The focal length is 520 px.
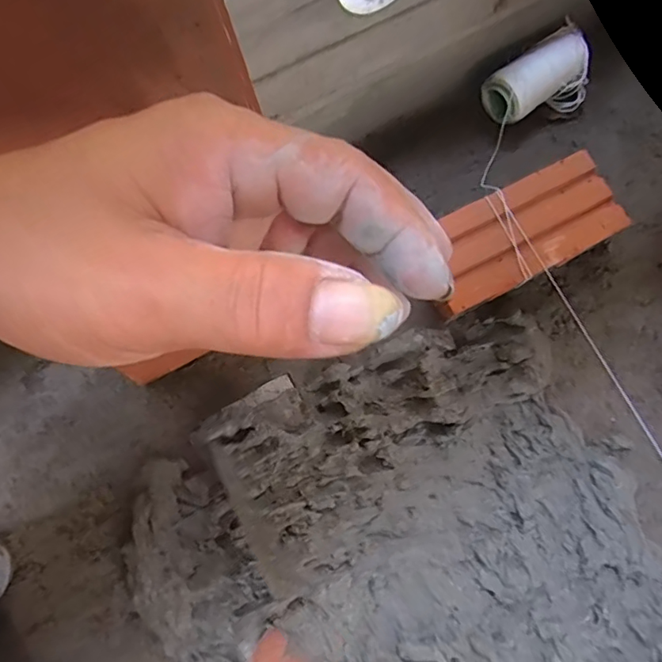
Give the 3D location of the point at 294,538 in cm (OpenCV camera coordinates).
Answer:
(-3.6, 20.1, 50.5)

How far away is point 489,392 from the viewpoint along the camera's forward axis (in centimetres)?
54.1

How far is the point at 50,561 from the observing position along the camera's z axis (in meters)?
0.507

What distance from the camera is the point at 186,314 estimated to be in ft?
0.385

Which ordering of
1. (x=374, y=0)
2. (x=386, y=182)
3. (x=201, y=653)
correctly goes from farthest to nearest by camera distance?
1. (x=201, y=653)
2. (x=374, y=0)
3. (x=386, y=182)

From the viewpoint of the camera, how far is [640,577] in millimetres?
517

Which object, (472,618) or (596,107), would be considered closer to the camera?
(472,618)

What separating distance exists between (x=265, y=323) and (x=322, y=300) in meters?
0.015

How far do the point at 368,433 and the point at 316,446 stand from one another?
5.5 cm

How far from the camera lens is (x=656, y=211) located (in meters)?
0.574

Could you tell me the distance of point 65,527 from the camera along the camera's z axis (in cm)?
51.2

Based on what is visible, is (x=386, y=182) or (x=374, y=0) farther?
(x=374, y=0)

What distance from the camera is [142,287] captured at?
115mm

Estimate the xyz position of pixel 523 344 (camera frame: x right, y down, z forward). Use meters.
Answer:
(0.201, 0.014, 0.541)

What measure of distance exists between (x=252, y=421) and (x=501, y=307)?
28.5 cm

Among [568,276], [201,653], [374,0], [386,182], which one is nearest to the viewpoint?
[386,182]

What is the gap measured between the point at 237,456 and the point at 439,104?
44.1 centimetres

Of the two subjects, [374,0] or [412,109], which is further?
[412,109]

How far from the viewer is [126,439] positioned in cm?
52.6

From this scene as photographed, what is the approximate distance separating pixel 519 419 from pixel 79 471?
17.65 inches

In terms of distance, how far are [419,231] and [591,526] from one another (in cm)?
48.6

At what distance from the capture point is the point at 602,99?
598 millimetres

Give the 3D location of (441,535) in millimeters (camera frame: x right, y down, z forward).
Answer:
(110, 205, 520)
